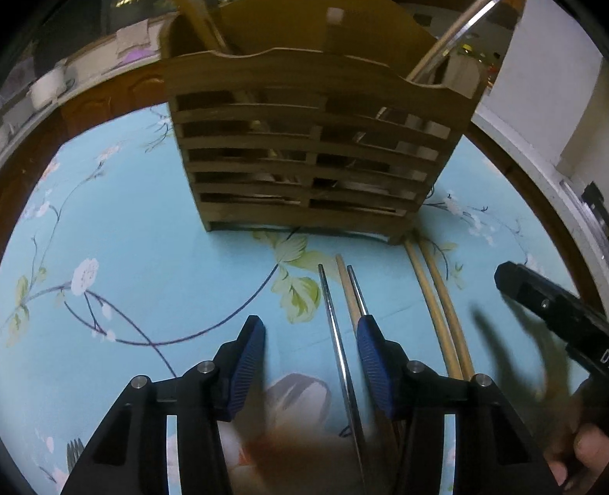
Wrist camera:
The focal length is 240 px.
Q: Checking: how far is the spot at x=161, y=432 from my camera right now? Round it.
A: 5 cm
Q: Does the spot at x=163, y=139 or the spot at x=378, y=410 sit farther from the camera?
A: the spot at x=163, y=139
Q: How far is the spot at x=118, y=222 beyond the spot at x=288, y=414 as seen from the camera? Round it.
A: 6 cm
Q: The spot at x=437, y=106 is how far from the camera? Round it.
A: 8 cm
